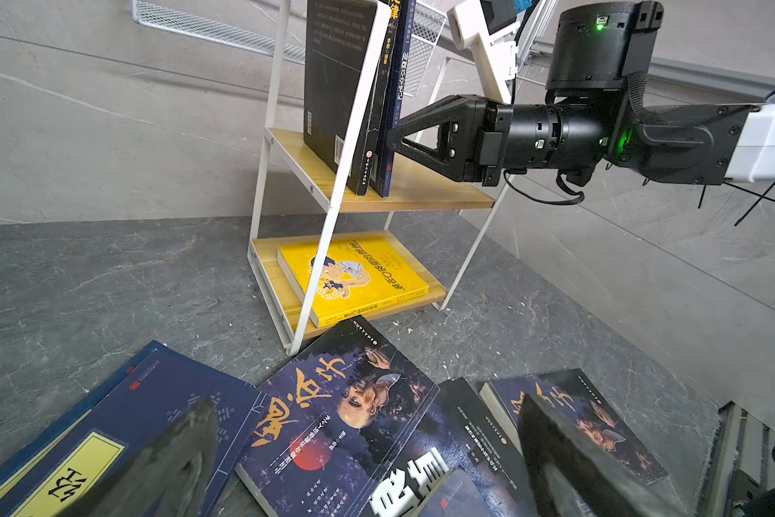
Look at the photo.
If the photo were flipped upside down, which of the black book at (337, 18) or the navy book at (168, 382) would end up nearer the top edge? the navy book
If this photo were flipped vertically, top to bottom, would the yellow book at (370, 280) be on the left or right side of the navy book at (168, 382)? right
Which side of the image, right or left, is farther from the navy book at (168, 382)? right
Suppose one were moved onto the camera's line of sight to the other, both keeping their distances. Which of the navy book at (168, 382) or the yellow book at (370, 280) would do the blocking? the navy book
